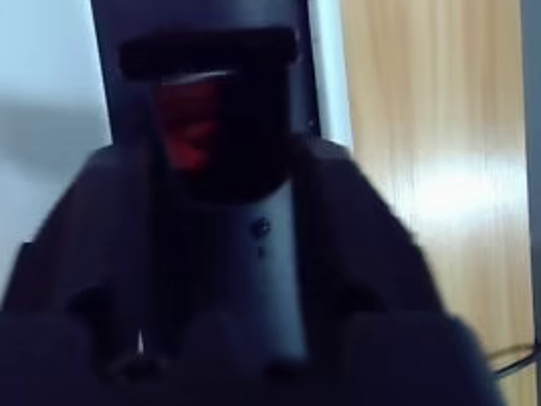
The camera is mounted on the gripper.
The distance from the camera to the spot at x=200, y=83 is 12.7 cm.
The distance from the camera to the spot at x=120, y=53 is 11.4 cm.
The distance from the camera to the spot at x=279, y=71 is 13.1 cm.
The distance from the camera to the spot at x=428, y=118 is 43.7 cm.
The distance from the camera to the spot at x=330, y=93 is 13.8 cm.
